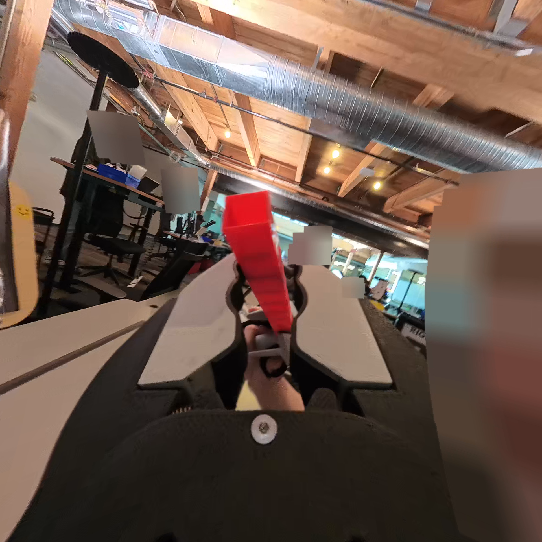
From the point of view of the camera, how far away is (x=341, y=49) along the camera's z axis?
6.311 feet

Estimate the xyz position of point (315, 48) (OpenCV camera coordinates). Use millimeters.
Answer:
(512, -2576, 2635)

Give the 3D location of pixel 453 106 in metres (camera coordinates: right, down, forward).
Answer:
(2.130, -1.926, 2.654)

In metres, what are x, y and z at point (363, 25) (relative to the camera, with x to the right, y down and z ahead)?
(0.712, -1.885, 1.746)

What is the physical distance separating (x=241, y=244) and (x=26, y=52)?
3.379 metres

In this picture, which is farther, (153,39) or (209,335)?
(153,39)

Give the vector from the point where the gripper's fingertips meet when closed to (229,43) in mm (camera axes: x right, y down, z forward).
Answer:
(-395, -2172, 2031)

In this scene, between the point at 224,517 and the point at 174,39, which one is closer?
the point at 224,517

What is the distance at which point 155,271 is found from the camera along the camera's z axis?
3.054 metres

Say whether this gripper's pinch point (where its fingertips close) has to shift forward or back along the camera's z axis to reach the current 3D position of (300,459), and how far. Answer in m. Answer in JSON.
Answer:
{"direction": "back", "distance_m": 0.099}

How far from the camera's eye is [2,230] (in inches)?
13.74

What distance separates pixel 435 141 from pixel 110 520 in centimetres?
300.0

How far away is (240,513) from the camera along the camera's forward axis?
39 millimetres

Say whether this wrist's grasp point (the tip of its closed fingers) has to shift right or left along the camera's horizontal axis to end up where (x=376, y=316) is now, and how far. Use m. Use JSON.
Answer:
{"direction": "right", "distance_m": 0.040}

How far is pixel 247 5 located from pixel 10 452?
285.1 centimetres

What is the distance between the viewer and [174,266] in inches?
49.45

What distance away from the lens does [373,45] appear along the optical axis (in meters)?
1.802

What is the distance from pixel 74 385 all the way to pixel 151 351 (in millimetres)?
539

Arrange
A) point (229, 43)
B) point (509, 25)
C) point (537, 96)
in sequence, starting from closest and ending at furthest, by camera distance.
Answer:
point (509, 25) < point (537, 96) < point (229, 43)

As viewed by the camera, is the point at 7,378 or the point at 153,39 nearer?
the point at 7,378

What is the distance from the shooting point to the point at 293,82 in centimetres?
217.6

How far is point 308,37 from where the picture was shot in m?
1.928

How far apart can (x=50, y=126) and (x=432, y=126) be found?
5.830 meters

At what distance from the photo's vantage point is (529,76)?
5.640ft

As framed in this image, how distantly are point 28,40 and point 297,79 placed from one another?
7.712ft

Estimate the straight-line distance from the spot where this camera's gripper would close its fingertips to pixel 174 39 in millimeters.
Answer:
3198

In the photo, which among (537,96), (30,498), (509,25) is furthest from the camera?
(537,96)
